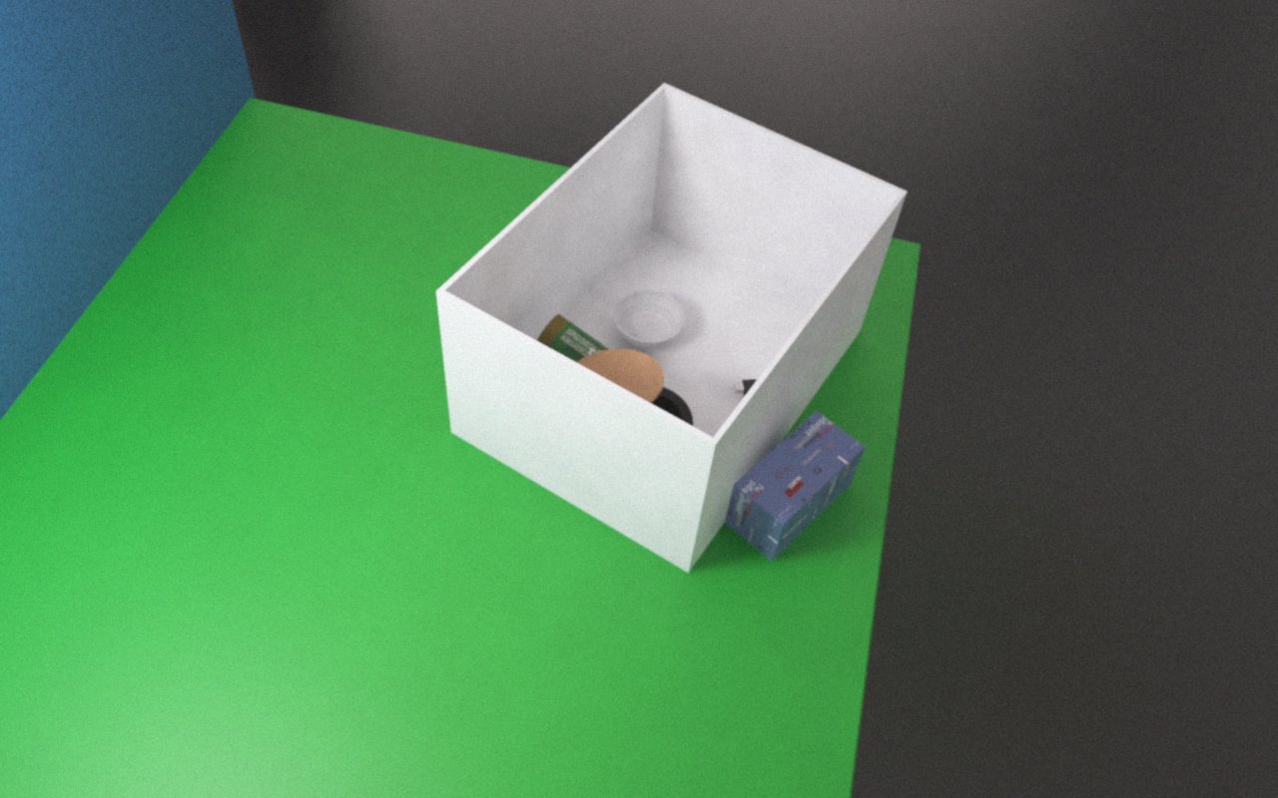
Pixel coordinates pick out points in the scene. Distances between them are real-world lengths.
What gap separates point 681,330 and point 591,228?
0.533ft

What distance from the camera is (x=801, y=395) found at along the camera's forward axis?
1192 mm

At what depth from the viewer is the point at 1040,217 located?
249.0 centimetres

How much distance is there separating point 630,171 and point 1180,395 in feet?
4.73

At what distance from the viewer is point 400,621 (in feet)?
3.47

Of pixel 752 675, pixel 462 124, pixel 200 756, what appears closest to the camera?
pixel 200 756

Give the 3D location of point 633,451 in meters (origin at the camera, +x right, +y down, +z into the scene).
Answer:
(-0.005, 0.048, 1.020)

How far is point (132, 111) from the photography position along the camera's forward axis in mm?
1268

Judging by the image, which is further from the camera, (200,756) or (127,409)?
(127,409)

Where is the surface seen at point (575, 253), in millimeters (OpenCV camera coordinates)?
(-71, -163, 1247)

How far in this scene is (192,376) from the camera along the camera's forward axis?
1.22m

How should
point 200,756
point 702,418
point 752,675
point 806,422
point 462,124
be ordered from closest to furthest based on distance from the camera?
point 200,756 < point 752,675 < point 806,422 < point 702,418 < point 462,124

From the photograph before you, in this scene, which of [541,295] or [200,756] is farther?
[541,295]

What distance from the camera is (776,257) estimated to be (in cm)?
132.2

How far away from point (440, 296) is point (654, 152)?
1.290ft

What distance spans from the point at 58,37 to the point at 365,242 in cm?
39.1

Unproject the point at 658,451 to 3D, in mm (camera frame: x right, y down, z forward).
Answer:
(17, 47, 997)

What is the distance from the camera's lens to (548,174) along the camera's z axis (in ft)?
4.82

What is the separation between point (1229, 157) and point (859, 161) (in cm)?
92.0

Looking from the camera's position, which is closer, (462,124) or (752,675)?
(752,675)

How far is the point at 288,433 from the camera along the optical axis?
1184 mm

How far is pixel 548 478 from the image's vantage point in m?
1.15

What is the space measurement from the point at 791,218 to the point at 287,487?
2.052 feet
